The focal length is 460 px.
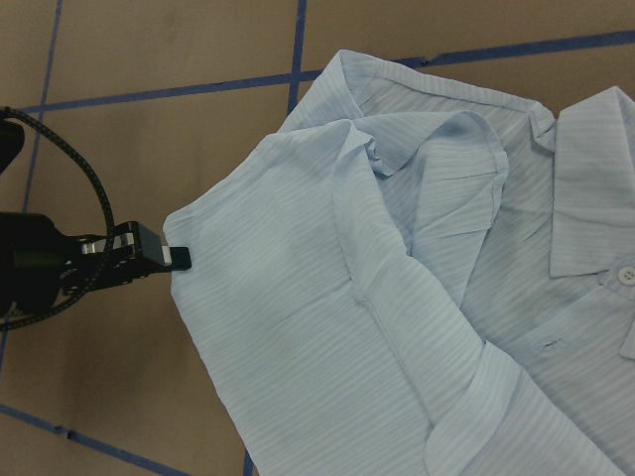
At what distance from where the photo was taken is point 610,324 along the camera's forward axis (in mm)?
304

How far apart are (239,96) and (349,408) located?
317 millimetres

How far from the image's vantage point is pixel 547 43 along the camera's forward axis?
34.5 centimetres

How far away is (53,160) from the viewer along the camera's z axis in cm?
59.2

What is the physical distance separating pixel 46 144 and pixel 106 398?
13.42 inches

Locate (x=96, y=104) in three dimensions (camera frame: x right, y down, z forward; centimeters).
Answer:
(-27.5, -16.3, 56.7)

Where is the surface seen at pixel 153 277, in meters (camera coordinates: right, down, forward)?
(-0.176, 0.043, 0.489)

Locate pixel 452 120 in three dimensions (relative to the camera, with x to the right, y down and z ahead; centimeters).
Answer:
(10.7, -9.3, 36.8)

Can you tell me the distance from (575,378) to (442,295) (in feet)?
0.339

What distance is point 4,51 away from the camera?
68.0 cm

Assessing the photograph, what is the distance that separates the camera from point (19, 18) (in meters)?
0.674

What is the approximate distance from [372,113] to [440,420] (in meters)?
0.255

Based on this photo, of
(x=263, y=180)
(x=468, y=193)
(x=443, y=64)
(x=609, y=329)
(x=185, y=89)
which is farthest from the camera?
(x=185, y=89)

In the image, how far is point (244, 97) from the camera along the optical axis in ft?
1.529

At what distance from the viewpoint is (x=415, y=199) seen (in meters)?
0.374

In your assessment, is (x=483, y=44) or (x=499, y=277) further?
(x=483, y=44)

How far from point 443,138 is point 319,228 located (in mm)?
128

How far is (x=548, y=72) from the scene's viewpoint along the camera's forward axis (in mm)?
342

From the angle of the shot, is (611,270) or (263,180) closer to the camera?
(611,270)

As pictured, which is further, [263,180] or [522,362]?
[263,180]

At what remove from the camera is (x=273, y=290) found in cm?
41.9

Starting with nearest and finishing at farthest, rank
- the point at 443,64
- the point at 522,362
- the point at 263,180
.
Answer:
the point at 522,362 → the point at 443,64 → the point at 263,180

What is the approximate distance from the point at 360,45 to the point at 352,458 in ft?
1.163
